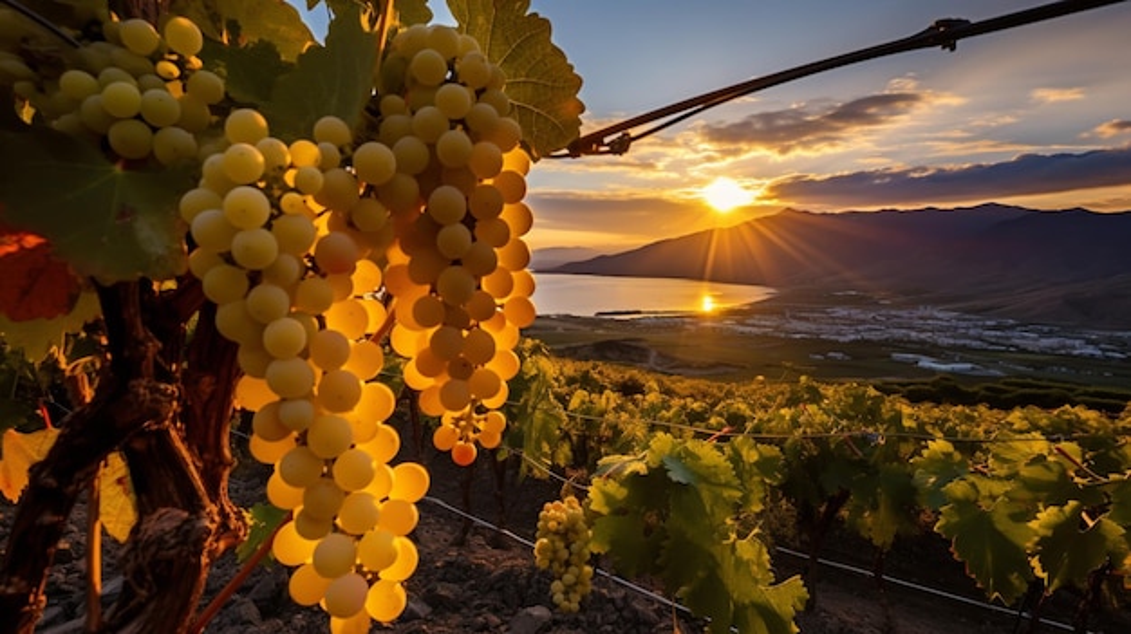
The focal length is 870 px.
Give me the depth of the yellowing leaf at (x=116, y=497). approx. 0.636 m
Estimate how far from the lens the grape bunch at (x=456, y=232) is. approx. 0.445 m
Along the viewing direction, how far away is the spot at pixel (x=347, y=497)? approx. 0.433 m
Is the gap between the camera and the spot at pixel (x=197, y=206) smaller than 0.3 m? no
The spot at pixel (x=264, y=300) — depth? approx. 0.419 m
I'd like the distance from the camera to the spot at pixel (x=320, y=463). approx. 0.429 m
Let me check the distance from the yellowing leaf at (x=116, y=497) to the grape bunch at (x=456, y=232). approx. 0.375 m
